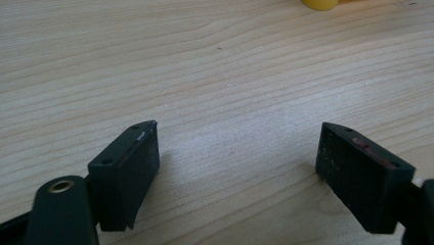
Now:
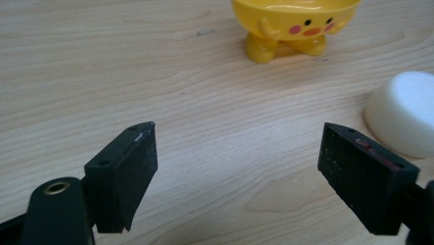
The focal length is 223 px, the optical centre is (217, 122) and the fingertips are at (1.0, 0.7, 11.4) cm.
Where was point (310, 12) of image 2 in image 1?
out of view
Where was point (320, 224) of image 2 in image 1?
out of view
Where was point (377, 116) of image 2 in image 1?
out of view
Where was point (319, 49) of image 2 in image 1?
out of view
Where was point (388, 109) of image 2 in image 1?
out of view
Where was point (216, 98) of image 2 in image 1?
[264, 54]
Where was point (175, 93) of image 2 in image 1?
[209, 48]
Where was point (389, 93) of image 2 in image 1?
out of view
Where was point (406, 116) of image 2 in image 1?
out of view
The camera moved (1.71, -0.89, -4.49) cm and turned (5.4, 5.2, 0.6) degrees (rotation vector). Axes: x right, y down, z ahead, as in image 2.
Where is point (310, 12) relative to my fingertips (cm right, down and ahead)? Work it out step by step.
Match in image 1: out of view, so can't triangulate
Depth ≈ 17.3 cm
Right of the camera = (x - centre x) * depth / focal length = (310 - 217) * 17.3 / 223 = 7.2 cm
Down from the camera = (y - centre y) * depth / focal length = (12 - 122) * 17.3 / 223 = -8.5 cm
From the fingertips = (right, down, depth) - fingertips = (7.2, -8.5, 17.3) - (1.0, 0.7, 11.4) = (6.2, -9.2, 5.9) cm
Would closing now pinch that exact spot? no
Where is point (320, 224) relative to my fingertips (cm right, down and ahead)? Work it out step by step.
Match in image 1: out of view, so can't triangulate
Depth ≈ 13.9 cm
Right of the camera = (x - centre x) * depth / focal length = (320 - 217) * 13.9 / 223 = 6.4 cm
Down from the camera = (y - centre y) * depth / focal length = (224 - 122) * 13.9 / 223 = 6.4 cm
From the fingertips = (right, down, depth) - fingertips = (6.4, 6.4, 13.9) - (1.0, 0.7, 11.4) = (5.4, 5.7, 2.5) cm
Would closing now pinch that exact spot? no
